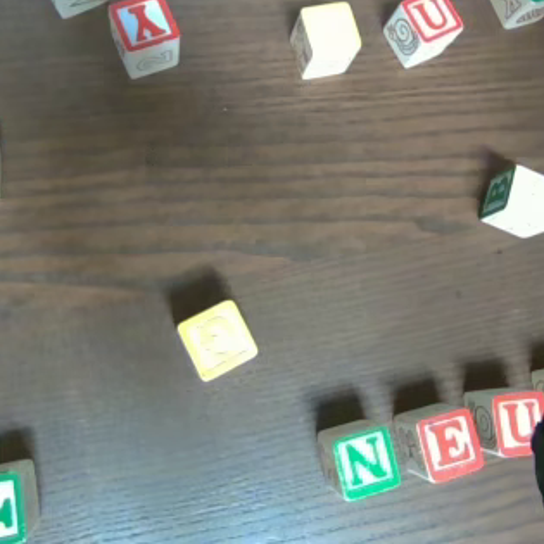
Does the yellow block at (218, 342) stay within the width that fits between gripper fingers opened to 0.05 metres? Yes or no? Yes.
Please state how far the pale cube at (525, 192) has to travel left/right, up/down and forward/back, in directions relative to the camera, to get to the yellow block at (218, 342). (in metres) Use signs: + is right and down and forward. -0.170, 0.075, -0.045
